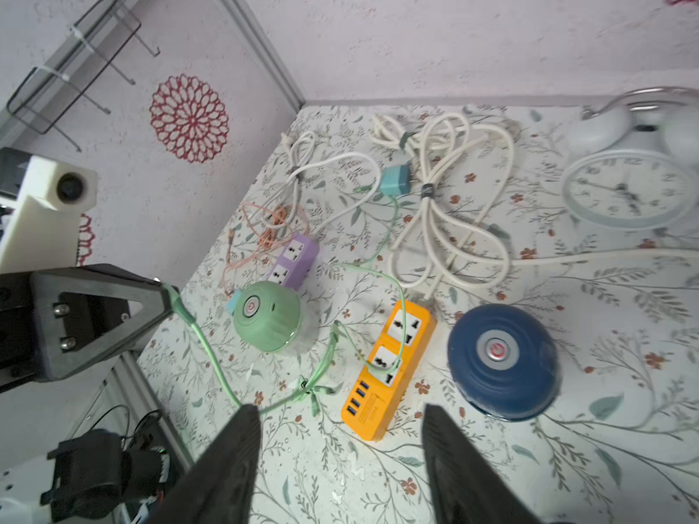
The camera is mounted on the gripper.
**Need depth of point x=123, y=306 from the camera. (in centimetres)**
20.4 centimetres or so.

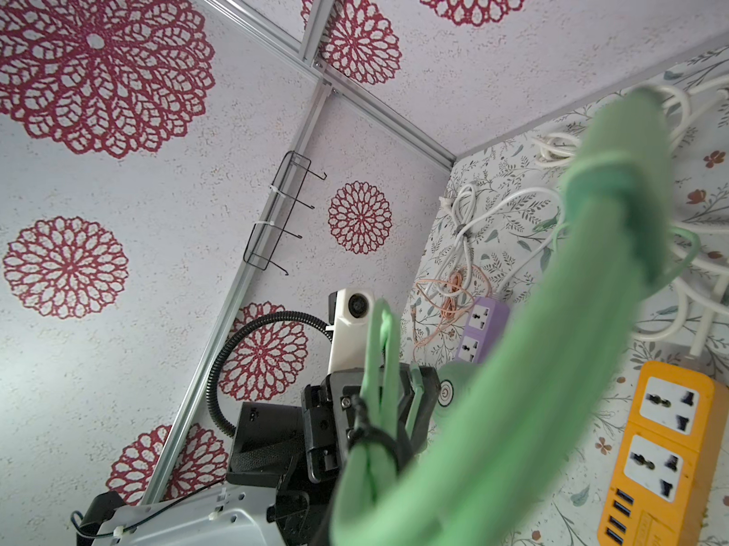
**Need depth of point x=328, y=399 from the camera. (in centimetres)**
24.0 centimetres or so.

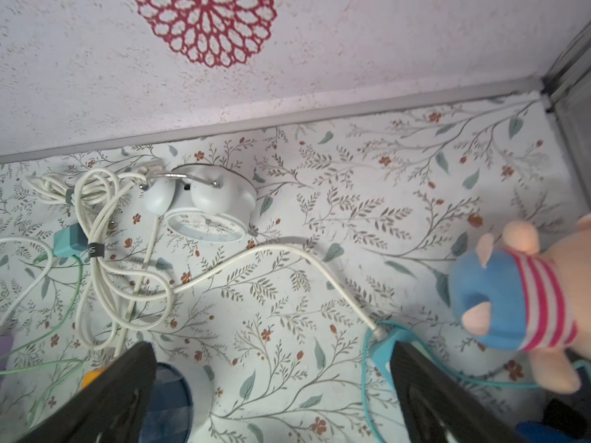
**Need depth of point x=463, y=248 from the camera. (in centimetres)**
31.8 centimetres or so.

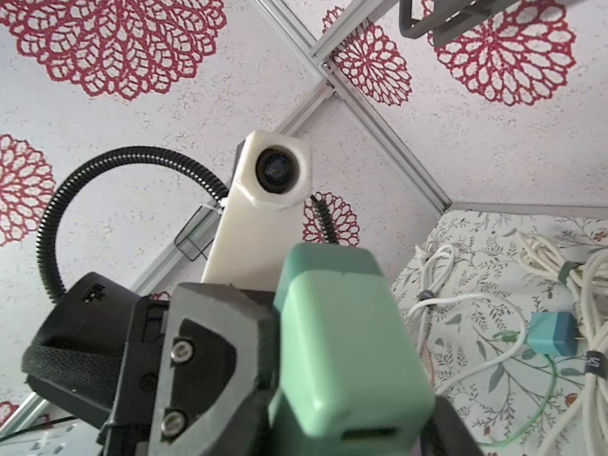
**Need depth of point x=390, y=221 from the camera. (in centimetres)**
90.4 centimetres or so.

